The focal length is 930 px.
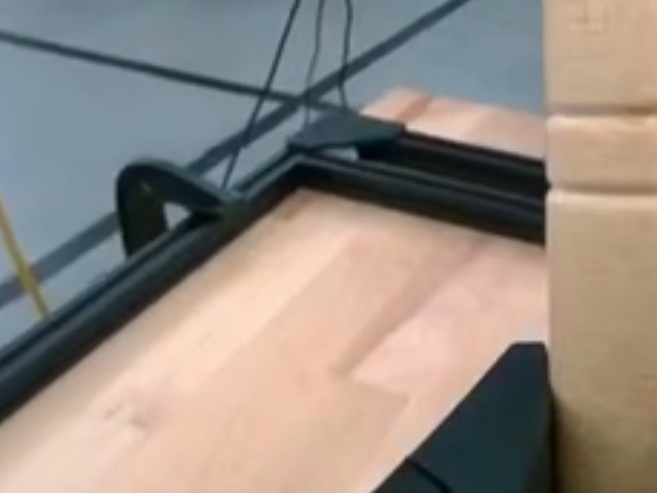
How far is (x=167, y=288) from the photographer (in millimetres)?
534

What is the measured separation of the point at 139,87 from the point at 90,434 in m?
2.743

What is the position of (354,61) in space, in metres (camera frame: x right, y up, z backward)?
(0.098, 0.632, -3.203)

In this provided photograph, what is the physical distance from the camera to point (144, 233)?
0.594 meters

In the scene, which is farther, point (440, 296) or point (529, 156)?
point (529, 156)

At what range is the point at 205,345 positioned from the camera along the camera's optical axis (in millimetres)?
491

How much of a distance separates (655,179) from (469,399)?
27 millimetres

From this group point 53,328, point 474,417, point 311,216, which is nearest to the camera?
point 474,417

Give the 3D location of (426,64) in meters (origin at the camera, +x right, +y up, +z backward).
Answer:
(0.340, 0.625, -3.175)

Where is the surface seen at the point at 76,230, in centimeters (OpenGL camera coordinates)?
(-57.2, 4.0, -234.8)

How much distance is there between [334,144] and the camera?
63.5 centimetres

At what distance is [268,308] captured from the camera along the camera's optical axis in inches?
20.31

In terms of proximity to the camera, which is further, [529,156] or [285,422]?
[529,156]

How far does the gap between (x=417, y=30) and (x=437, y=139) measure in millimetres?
2915

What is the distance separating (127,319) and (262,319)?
0.067 m

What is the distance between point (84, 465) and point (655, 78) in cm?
38.5

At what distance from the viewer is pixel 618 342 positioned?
85 mm

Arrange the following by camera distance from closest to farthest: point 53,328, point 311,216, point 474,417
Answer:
point 474,417, point 53,328, point 311,216

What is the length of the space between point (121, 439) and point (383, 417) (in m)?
0.114

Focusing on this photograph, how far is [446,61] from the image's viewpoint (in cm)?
319.7

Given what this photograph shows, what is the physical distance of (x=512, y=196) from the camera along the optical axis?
1.888 feet

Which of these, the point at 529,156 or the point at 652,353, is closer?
the point at 652,353

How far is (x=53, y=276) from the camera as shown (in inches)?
85.86
